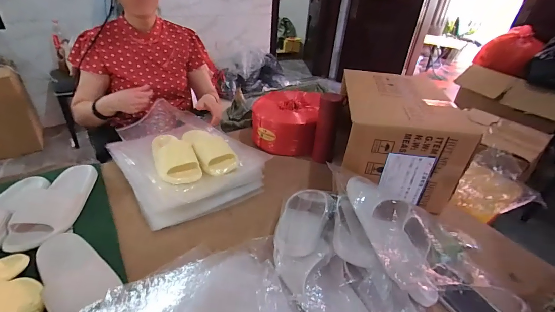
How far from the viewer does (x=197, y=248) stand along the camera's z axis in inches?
24.59

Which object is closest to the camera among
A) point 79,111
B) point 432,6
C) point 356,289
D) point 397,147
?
point 356,289

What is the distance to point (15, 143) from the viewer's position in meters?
1.731

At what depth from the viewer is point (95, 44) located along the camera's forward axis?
970 mm

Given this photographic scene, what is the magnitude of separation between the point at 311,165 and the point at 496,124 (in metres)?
1.183

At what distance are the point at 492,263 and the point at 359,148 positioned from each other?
39.0 cm

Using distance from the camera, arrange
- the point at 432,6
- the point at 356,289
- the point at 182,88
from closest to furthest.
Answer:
the point at 356,289 < the point at 182,88 < the point at 432,6

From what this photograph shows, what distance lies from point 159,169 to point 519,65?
196.0 cm

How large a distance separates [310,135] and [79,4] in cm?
179.3

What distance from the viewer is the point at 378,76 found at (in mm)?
906

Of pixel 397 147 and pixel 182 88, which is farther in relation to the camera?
pixel 182 88

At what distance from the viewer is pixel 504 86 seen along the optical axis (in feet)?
5.499

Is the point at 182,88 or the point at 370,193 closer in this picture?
the point at 370,193

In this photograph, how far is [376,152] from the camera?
686 mm

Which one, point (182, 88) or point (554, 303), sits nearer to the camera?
point (554, 303)

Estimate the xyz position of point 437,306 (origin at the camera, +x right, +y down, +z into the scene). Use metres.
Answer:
(0.293, 0.275, 0.536)

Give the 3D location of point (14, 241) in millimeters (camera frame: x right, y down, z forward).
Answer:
(-535, 173, 585)

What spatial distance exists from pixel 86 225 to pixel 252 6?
85.80 inches

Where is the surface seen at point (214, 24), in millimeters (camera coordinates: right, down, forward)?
(-497, -1038, 2337)

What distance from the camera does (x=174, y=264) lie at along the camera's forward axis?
0.582 m

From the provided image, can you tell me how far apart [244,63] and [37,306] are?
212.3 centimetres

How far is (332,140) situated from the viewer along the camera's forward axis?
2.863 feet

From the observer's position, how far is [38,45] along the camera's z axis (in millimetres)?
1802
